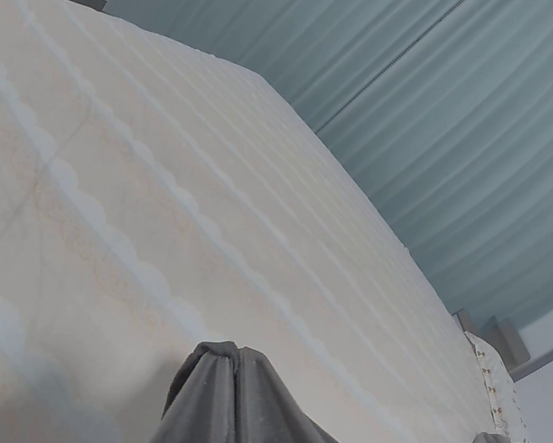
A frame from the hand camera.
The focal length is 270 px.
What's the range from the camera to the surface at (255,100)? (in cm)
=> From the lens, the surface at (255,100) is about 64.8 cm away.
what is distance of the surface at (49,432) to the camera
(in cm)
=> From the lens, the surface at (49,432) is about 6.4 cm away.
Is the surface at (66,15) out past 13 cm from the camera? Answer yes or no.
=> yes
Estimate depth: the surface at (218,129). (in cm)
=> Measured from the camera, the surface at (218,129) is 35.0 cm away.
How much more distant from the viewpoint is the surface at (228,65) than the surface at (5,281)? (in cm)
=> In this image, the surface at (228,65) is behind the surface at (5,281) by roughly 65.3 cm.
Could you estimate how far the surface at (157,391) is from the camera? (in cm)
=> The picture puts the surface at (157,391) at a depth of 10.9 cm.
